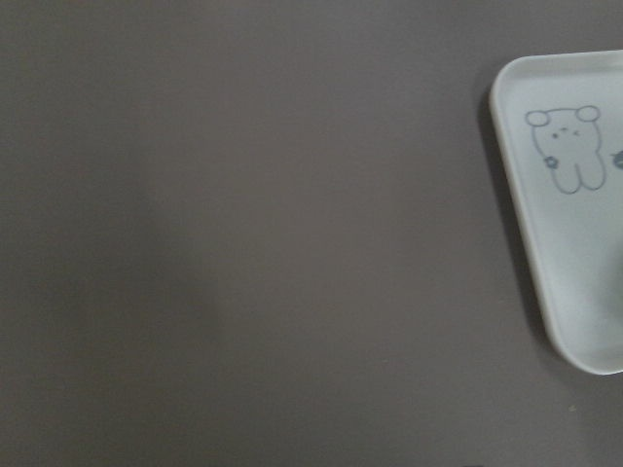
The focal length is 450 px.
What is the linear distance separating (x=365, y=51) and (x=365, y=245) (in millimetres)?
136

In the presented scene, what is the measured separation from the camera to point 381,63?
0.31 metres

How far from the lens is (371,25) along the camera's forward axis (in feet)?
1.04

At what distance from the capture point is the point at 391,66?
0.31 m

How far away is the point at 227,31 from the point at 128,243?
154 millimetres

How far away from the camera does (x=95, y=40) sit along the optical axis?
289 mm

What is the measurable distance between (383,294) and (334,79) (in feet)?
0.48

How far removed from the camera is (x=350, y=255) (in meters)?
0.29

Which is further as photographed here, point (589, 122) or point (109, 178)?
point (589, 122)

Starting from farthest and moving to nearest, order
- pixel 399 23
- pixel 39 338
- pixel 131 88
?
1. pixel 399 23
2. pixel 131 88
3. pixel 39 338

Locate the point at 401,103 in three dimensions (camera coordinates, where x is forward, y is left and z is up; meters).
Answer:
(0.310, -0.061, 0.091)

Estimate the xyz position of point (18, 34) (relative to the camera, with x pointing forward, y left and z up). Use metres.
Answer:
(0.283, 0.185, 0.127)

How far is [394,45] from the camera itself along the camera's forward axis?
317 millimetres

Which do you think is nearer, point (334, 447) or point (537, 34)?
point (334, 447)

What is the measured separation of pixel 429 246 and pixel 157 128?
0.19 meters

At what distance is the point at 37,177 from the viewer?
0.890 ft

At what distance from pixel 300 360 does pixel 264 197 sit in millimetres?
103

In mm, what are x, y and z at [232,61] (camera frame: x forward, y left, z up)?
(299, 53, 115)

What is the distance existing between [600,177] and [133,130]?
12.58 inches

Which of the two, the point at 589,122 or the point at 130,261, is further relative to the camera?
the point at 589,122

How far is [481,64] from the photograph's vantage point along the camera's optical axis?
32.3cm

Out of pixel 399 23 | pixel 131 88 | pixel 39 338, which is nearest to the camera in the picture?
pixel 39 338

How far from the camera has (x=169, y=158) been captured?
28.3 cm
